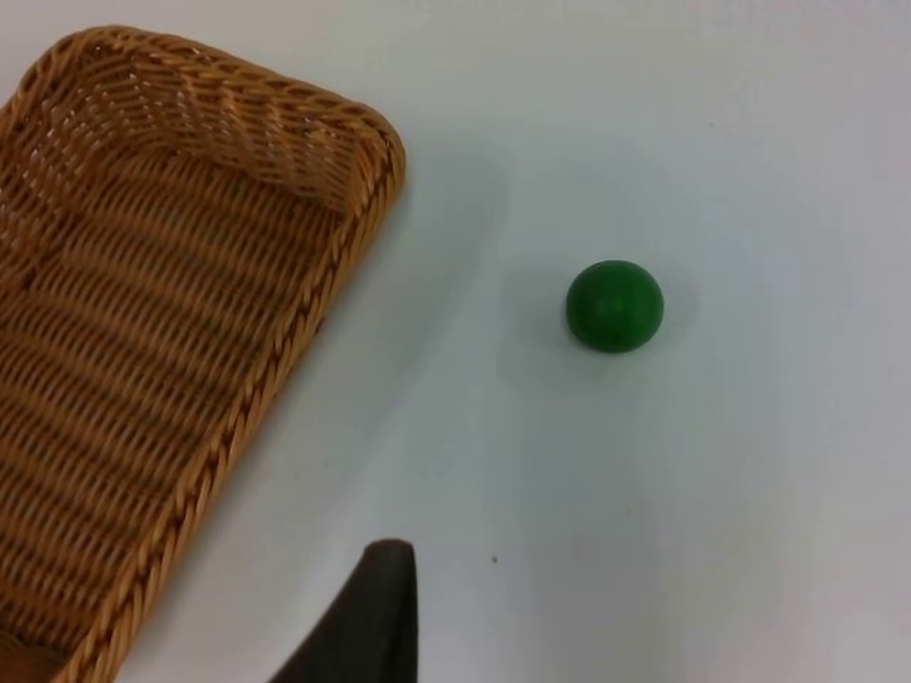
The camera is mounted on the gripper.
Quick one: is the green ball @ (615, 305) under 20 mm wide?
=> No
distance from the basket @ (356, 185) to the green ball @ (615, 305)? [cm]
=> Looks like 12.9 cm.
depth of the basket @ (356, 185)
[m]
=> 0.395 m, roughly.
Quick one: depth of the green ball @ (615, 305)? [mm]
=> Roughly 382 mm from the viewpoint.
